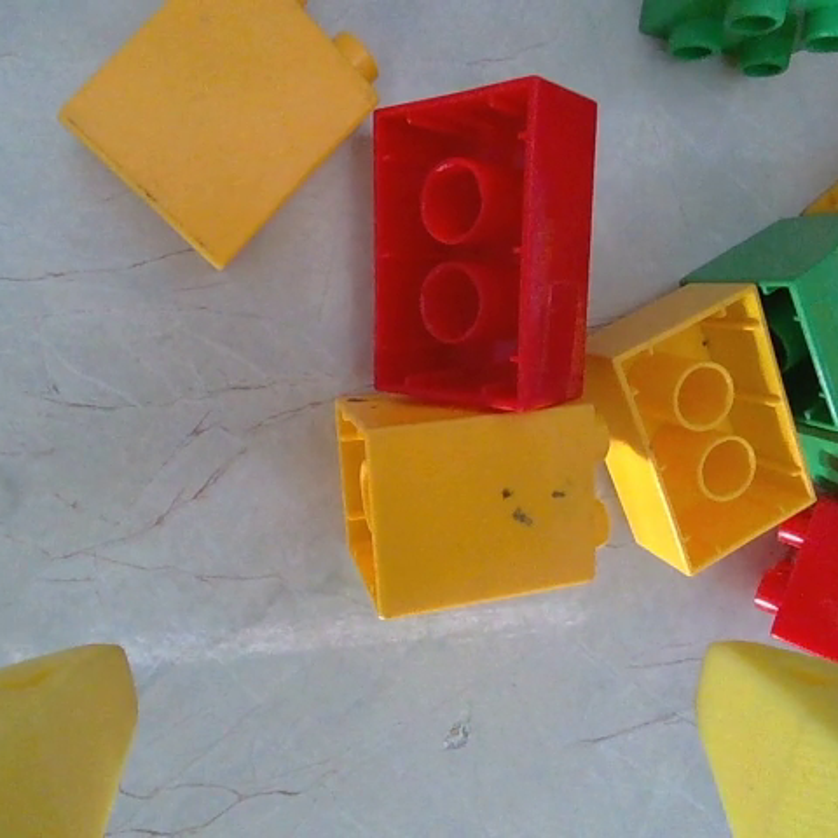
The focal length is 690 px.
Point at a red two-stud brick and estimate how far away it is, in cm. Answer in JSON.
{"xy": [482, 170], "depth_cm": 10.4}
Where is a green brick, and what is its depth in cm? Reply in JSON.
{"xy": [805, 269], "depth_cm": 11.9}
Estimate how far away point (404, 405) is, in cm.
11.7
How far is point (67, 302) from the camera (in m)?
0.117
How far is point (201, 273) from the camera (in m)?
0.122
